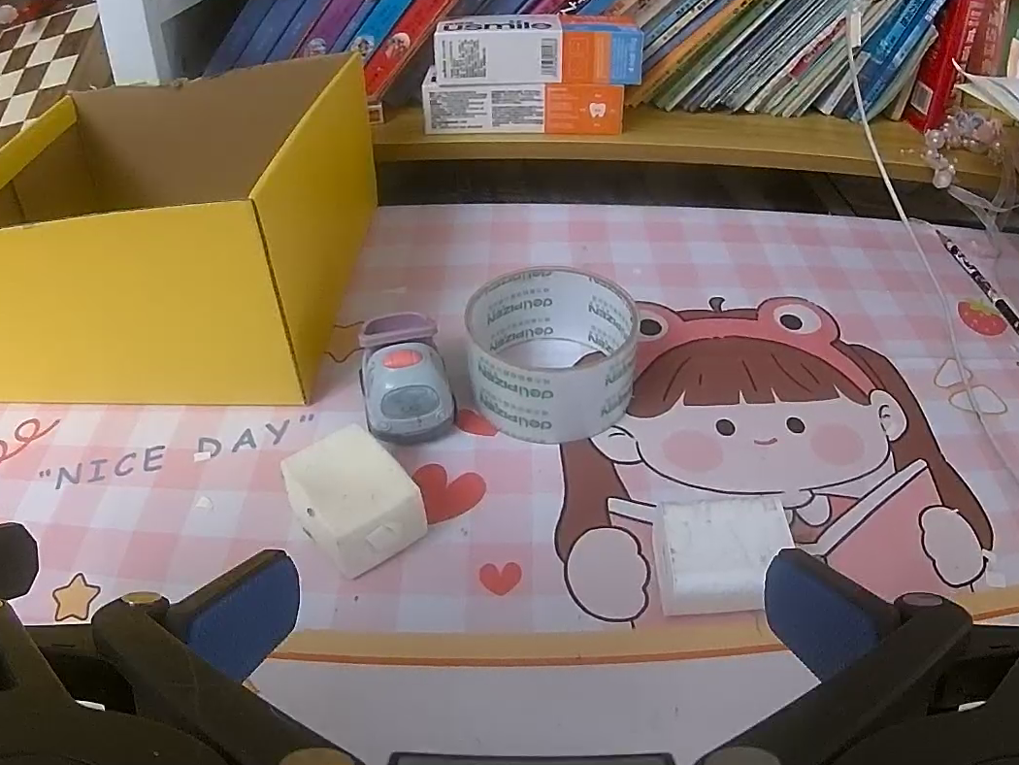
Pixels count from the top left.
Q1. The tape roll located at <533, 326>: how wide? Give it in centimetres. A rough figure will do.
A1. 7 centimetres

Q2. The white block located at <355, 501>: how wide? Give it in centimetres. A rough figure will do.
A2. 5 centimetres

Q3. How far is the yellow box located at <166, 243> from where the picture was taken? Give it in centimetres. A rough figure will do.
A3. 29 centimetres

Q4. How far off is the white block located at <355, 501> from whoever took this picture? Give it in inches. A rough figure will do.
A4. 11 inches

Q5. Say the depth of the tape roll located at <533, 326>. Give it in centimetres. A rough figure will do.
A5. 39 centimetres

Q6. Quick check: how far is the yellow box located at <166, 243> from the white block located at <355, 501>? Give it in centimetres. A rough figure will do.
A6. 14 centimetres

